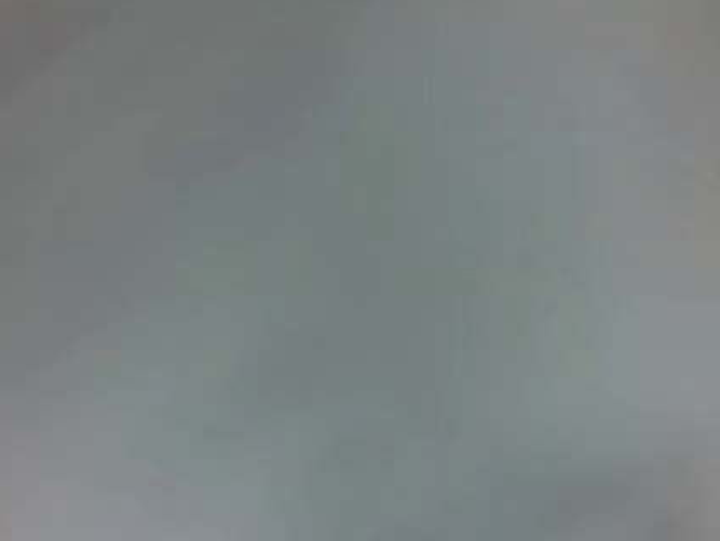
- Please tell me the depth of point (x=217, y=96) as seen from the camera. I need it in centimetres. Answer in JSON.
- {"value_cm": 24.8}
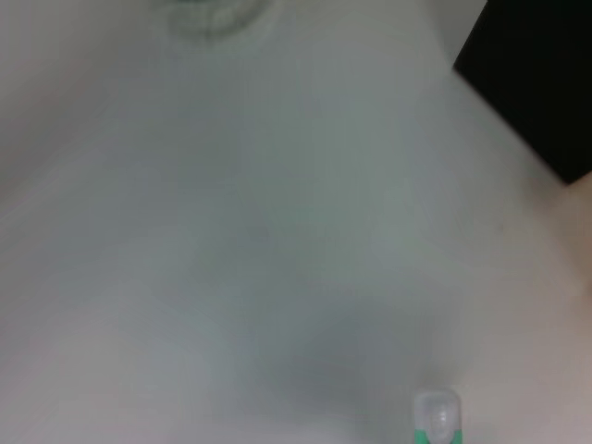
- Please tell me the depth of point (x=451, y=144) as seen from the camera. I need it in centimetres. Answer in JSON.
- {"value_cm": 24.3}
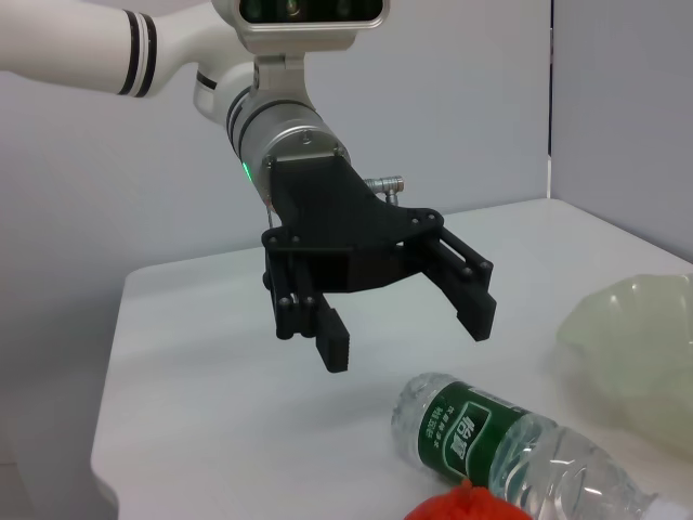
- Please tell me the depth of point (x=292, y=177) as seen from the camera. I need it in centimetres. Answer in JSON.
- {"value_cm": 35.2}
